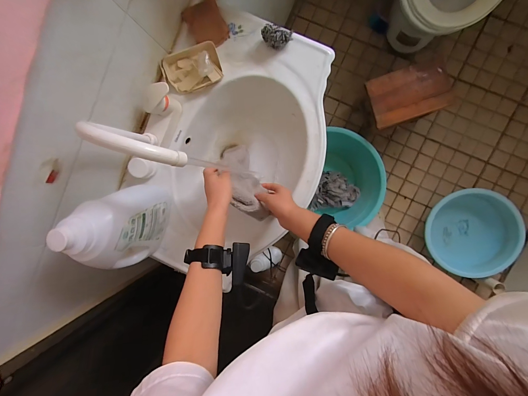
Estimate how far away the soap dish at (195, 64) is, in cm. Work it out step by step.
Edges: (165, 79), (219, 59)
Actual size ~ 12.7 cm
Size in pixels = sqrt((219 - 165)**2 + (79 - 59)**2) = 58 px
Focal length ~ 260 px
Distance from the camera = focal length * actual size / size in pixels = 260 * 12.7 / 58 = 56.9 cm
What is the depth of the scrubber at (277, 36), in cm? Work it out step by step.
Edges: (261, 29), (290, 40)
Actual size ~ 6.4 cm
Size in pixels = sqrt((290 - 261)**2 + (40 - 29)**2) = 31 px
Distance from the camera = focal length * actual size / size in pixels = 260 * 6.4 / 31 = 53.7 cm
